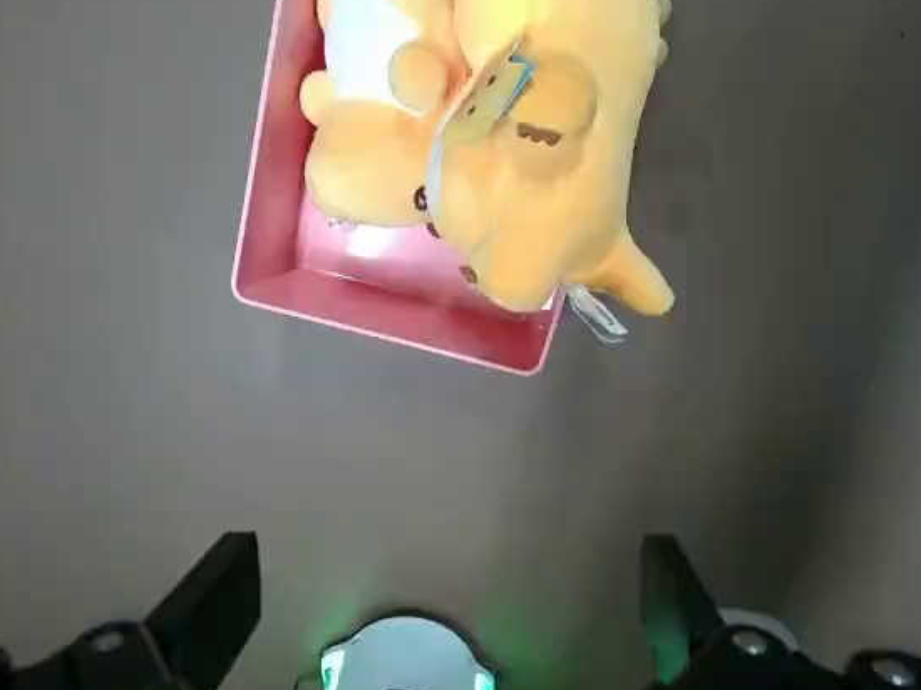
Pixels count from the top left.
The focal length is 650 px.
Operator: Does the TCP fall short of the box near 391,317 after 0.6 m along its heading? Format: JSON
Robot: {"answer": false}
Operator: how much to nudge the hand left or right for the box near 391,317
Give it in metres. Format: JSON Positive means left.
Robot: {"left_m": 0.077}
